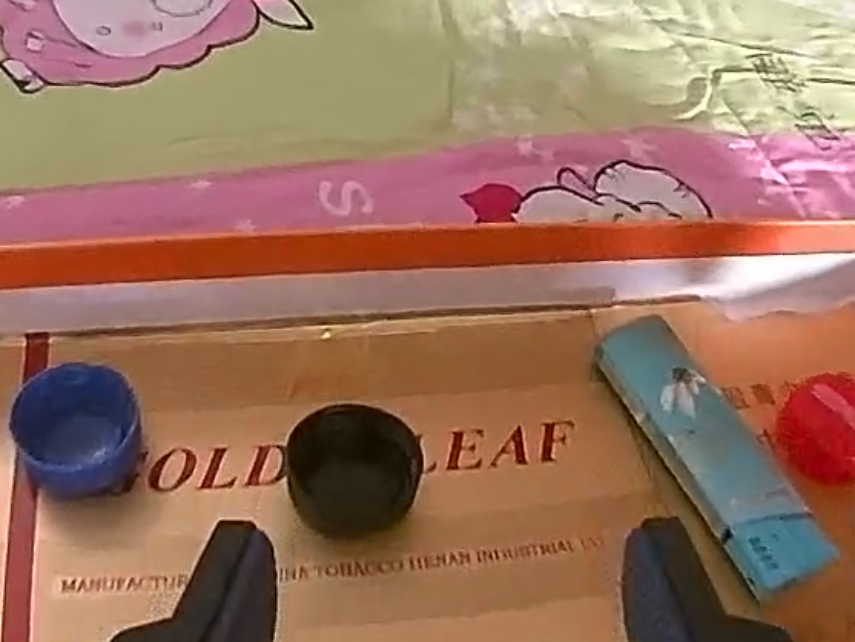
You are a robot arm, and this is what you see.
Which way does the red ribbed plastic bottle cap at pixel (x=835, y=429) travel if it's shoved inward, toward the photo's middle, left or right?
left
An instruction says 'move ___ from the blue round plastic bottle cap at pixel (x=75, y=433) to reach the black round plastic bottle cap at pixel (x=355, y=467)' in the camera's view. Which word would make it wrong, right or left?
left
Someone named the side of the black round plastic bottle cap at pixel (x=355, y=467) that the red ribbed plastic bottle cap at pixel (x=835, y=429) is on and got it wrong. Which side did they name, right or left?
left
